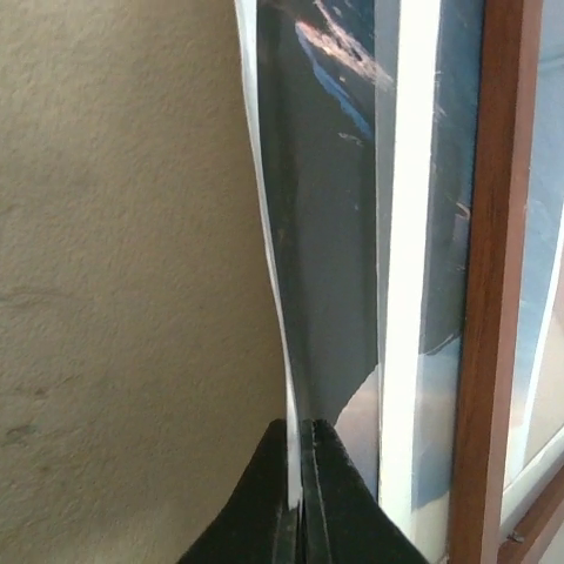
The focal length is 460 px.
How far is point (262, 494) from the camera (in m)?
0.06
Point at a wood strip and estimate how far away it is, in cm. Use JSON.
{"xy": [511, 22], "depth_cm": 17.5}
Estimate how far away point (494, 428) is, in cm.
19.6
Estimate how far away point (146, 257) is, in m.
0.09
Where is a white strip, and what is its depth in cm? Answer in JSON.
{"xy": [396, 492], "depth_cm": 17.4}
